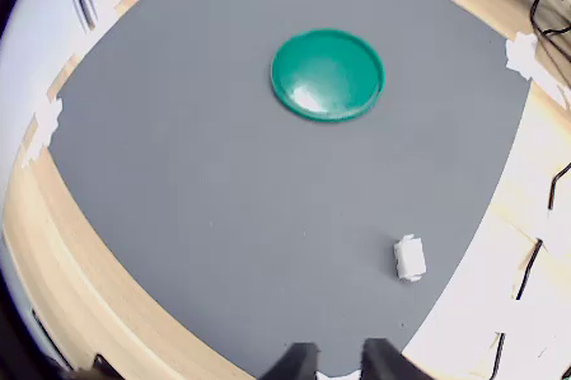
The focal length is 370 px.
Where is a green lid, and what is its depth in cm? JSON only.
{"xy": [327, 78], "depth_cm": 27.1}
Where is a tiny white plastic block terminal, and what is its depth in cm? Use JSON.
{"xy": [410, 256], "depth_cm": 21.0}
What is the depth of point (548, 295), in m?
0.23
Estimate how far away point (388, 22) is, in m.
0.31
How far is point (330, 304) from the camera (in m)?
0.21
